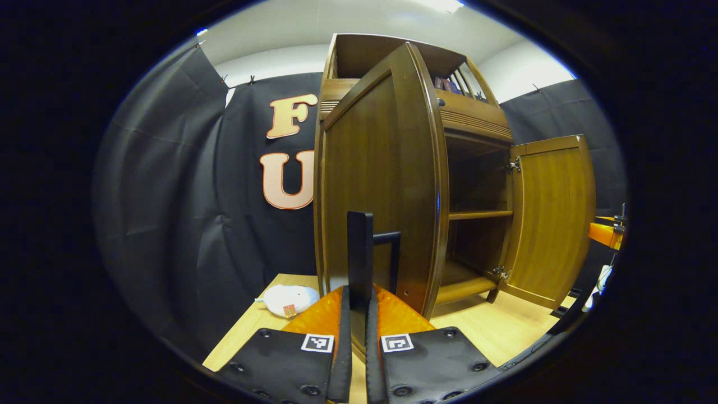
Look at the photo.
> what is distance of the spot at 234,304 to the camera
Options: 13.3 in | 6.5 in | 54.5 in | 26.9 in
26.9 in
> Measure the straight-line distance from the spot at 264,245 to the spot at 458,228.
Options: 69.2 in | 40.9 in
40.9 in
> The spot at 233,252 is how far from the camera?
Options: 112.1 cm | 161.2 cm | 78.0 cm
78.0 cm
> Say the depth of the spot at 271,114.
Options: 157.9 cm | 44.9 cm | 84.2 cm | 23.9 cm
84.2 cm
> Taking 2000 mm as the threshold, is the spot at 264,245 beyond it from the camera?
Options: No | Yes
No
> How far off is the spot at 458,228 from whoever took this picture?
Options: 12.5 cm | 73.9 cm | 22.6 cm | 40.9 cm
73.9 cm
